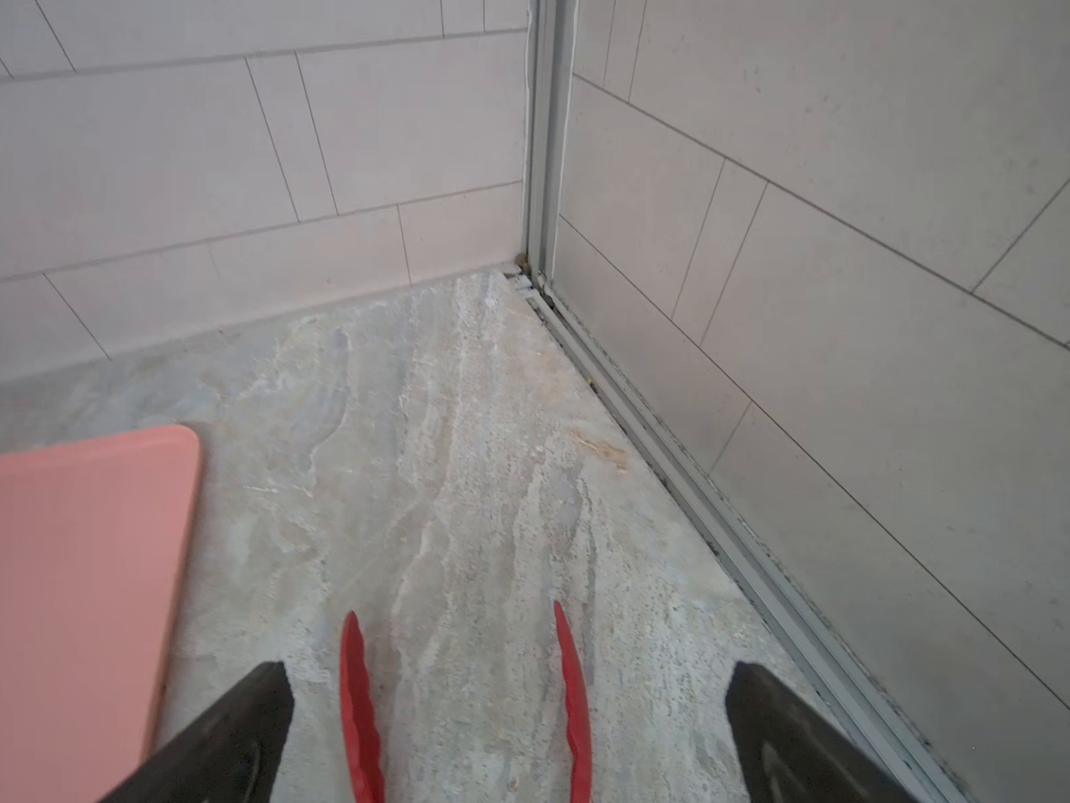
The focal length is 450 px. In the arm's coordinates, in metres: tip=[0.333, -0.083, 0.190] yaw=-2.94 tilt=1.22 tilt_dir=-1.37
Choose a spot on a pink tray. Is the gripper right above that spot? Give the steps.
Pink tray: at (35, 545)
Going straight down, the gripper lands at: (513, 800)
Error right in the picture ≈ -0.317 m
Error up in the picture ≈ 0.123 m
Picture right, in the arm's axes = (cos(yaw), sin(yaw)) = (cos(-2.94), sin(-2.94)) = (-0.980, -0.200)
Picture up, in the arm's axes = (-sin(yaw), cos(yaw)) = (0.200, -0.980)
Move = error right · picture right + error up · picture up = -0.317 · (-0.980, -0.200) + 0.123 · (0.200, -0.980) = (0.335, -0.057) m
New position = tip + move = (0.333, -0.083) + (0.335, -0.057) = (0.668, -0.140) m
Distance to move = √(0.335² + (-0.057)²) = 0.340 m
Lined up (within 0.02 m)? 0.340 ≥ 0.02, so no
